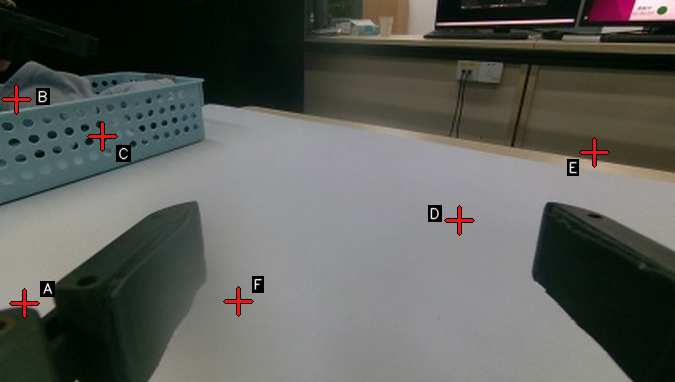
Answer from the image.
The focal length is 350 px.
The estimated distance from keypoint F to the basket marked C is 29.0 cm.
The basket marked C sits 38.0 cm from the camera.
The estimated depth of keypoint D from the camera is 29.5 cm.
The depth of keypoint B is 38.7 cm.
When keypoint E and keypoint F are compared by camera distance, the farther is keypoint E.
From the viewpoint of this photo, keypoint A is 21.2 cm away.
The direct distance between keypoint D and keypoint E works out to 128.4 cm.
